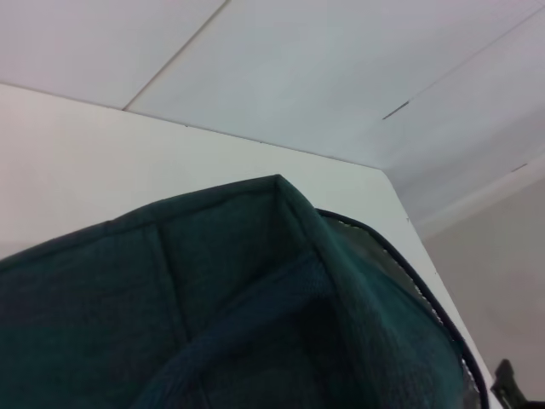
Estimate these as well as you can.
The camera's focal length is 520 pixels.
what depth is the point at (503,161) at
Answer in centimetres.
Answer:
approximately 114.7 centimeters
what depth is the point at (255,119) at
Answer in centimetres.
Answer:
approximately 61.5 centimeters
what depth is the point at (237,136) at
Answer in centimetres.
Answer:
approximately 64.1 centimeters
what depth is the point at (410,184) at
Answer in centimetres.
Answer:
approximately 107.5 centimeters
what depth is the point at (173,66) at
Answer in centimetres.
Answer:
approximately 47.3 centimeters
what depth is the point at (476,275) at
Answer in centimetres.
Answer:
approximately 152.5 centimeters
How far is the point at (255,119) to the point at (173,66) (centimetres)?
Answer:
approximately 16.0 centimeters
